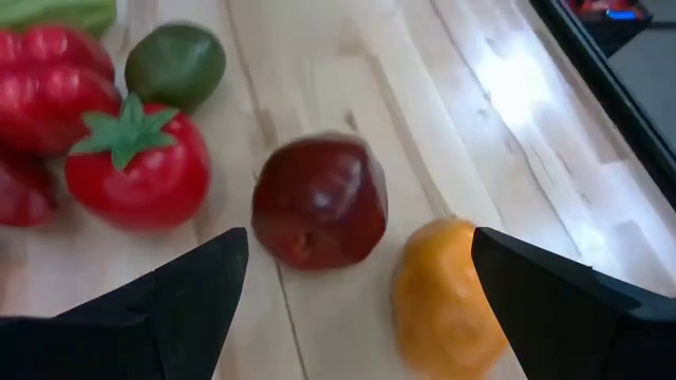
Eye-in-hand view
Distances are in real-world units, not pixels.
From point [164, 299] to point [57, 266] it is 178 millimeters.
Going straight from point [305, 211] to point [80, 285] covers 136 millimeters.
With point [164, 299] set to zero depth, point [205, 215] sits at 156 millimeters.
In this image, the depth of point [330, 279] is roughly 219 millimeters.
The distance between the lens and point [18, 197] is 170 millimeters.
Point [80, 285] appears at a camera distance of 188 millimeters.
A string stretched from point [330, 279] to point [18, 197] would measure 171 millimeters.
